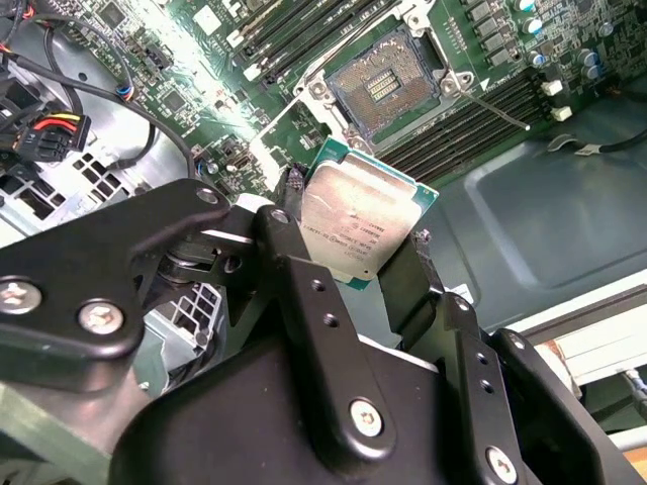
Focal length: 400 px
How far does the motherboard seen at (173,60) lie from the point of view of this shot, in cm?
25.6 cm.

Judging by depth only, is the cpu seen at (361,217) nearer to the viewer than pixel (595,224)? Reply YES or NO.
YES.

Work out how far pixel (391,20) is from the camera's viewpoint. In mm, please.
240 mm.

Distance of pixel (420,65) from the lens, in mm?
253 mm.

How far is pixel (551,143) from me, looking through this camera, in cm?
26.7 cm.

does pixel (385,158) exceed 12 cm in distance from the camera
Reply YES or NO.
YES.

